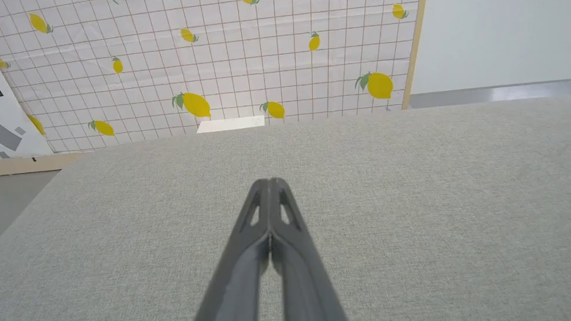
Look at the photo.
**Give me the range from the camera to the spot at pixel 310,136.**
40.6 centimetres.

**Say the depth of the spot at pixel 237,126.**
92.9 centimetres.

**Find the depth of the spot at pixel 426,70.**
113.3 centimetres.

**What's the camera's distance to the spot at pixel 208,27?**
80.5 centimetres.

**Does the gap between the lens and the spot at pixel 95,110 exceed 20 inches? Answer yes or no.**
Yes.

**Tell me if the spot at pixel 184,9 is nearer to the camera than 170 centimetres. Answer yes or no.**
Yes.

